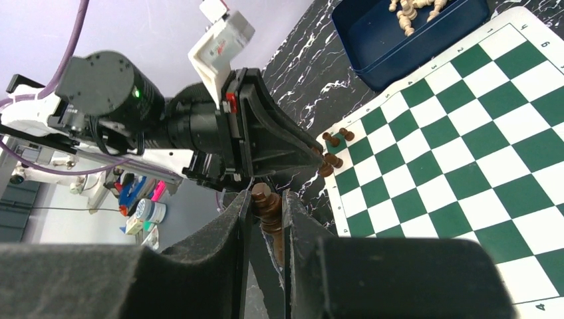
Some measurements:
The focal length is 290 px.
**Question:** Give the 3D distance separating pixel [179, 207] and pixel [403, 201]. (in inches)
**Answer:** Measured point to point, pixel [179, 207] and pixel [403, 201] are 25.8 inches apart.

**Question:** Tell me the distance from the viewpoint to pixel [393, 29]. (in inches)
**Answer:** The depth of pixel [393, 29] is 19.1 inches.

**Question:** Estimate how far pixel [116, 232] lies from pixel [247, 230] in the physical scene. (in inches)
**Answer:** The distance of pixel [247, 230] from pixel [116, 232] is about 96.1 inches.

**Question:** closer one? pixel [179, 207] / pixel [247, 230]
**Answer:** Of pixel [179, 207] and pixel [247, 230], the shallower in depth is pixel [247, 230].

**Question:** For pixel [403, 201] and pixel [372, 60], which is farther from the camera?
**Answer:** Out of pixel [403, 201] and pixel [372, 60], the one further from the camera is pixel [372, 60].

